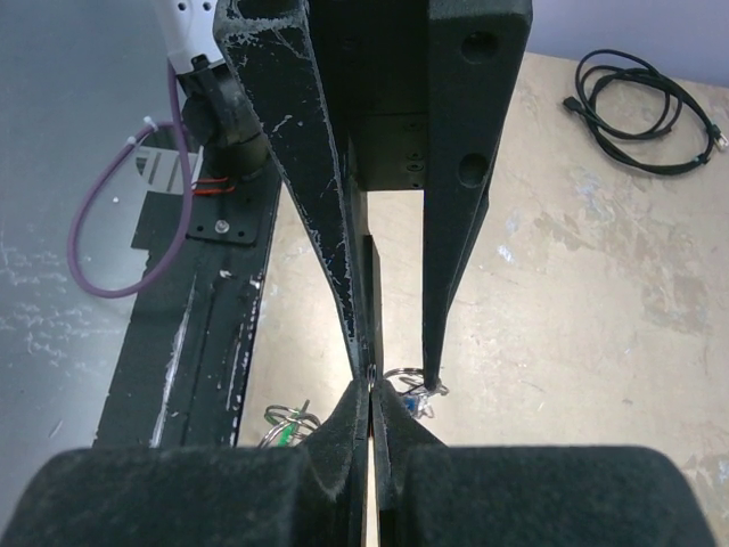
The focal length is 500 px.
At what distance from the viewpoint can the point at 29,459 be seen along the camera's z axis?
1.293 feet

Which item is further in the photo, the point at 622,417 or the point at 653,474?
the point at 622,417

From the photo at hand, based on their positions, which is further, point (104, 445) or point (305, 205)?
point (104, 445)

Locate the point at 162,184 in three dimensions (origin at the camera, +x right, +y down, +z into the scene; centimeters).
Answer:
(-20.7, -9.2, 51.3)

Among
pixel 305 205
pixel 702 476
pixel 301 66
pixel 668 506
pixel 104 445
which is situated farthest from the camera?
pixel 702 476

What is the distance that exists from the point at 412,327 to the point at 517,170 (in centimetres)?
24.3

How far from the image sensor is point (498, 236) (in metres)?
0.54

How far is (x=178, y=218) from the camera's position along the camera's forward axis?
49.9 cm

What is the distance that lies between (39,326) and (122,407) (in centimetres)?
10.8

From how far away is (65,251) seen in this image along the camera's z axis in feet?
1.54

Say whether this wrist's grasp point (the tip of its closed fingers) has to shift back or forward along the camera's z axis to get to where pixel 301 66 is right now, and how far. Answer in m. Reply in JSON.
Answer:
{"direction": "back", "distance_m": 0.035}

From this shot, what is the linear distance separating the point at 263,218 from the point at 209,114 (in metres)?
0.13

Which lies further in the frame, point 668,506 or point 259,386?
point 259,386

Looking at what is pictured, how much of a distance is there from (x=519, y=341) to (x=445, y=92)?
0.42 m

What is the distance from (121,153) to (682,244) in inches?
25.09

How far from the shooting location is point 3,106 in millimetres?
530

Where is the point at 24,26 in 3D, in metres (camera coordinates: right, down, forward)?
(-0.393, -0.285, 0.580)

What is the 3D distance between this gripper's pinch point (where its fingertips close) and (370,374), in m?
0.006

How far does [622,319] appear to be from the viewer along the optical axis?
1.700 feet

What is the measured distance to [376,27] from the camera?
0.11 metres

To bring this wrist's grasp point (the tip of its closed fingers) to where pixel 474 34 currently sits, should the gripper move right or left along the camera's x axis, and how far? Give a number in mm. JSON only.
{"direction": "right", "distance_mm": 21}

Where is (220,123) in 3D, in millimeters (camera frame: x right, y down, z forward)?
(-120, -125, 417)

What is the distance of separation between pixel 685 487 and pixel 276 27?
0.352 feet

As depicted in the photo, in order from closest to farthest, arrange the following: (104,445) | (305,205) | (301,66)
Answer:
(301,66), (305,205), (104,445)

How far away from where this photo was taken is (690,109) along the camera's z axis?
66.8 cm

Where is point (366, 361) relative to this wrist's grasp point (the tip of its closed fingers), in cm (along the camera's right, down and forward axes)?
(-0.2, 0.0, 1.2)

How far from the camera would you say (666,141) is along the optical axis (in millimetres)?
636
